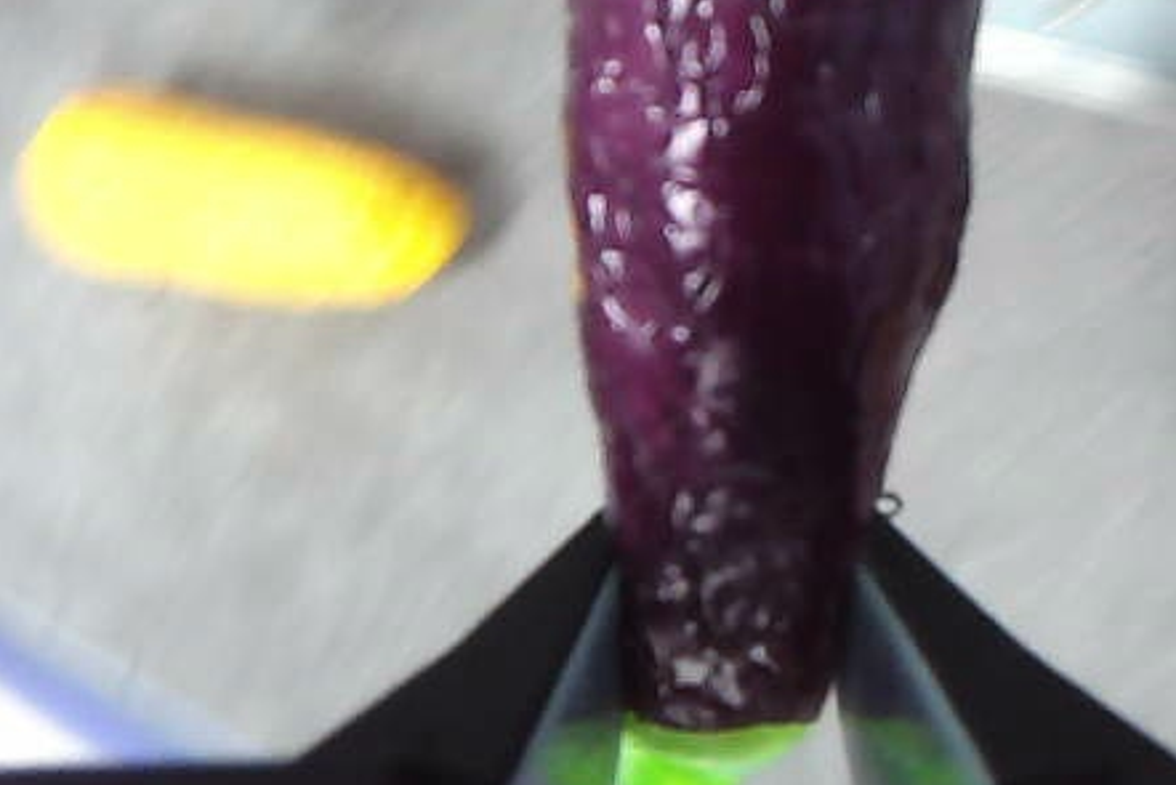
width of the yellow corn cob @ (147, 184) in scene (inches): 1.9
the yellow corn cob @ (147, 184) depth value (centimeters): 30.7
